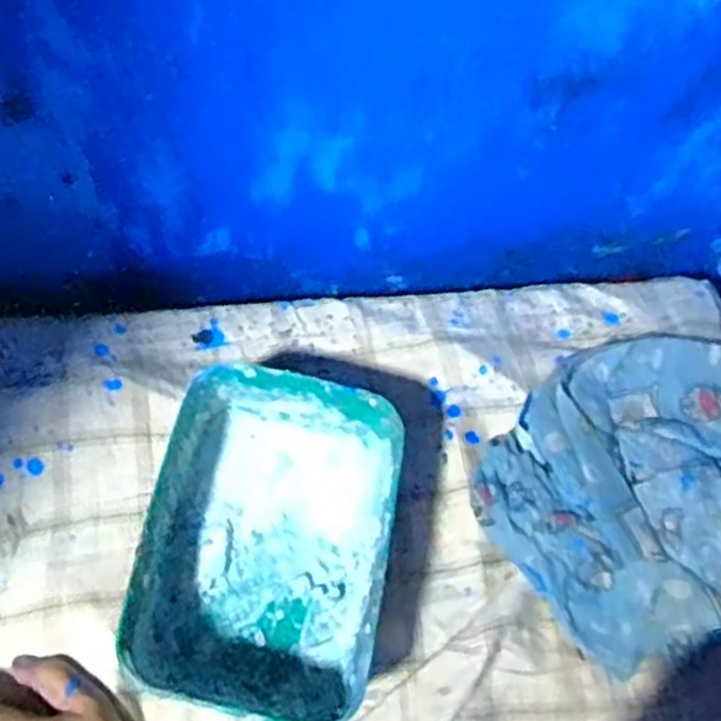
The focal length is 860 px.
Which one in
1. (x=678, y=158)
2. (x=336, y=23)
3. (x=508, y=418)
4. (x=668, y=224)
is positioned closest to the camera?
(x=336, y=23)

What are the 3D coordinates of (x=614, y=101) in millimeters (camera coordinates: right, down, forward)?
(182, -187, 633)

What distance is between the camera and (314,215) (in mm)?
684

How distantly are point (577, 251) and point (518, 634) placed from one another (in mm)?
371

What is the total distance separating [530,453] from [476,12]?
0.286 meters

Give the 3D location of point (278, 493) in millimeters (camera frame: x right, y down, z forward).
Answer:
(-56, 90, 587)

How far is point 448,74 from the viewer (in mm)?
573

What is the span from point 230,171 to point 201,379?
0.534 ft

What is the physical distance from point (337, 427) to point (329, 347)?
0.076 metres

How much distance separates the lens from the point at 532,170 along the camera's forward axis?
27.19 inches

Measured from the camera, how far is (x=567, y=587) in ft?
1.892

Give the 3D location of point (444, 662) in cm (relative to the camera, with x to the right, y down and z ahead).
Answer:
(5.2, 18.9, 55.5)

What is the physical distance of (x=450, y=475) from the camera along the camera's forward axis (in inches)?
24.54

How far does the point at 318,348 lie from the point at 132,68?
0.243m

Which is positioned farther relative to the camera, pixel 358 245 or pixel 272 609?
pixel 358 245

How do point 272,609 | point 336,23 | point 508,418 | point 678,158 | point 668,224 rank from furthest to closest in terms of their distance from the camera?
point 668,224 > point 678,158 > point 508,418 > point 272,609 > point 336,23

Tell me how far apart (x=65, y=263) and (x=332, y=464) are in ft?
0.825

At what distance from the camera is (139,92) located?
534 mm

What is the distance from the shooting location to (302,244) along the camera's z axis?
71.8 cm

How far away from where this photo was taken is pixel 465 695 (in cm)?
54.4

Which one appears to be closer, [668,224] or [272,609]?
[272,609]

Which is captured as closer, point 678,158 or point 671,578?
point 671,578

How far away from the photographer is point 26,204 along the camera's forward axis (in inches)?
23.50
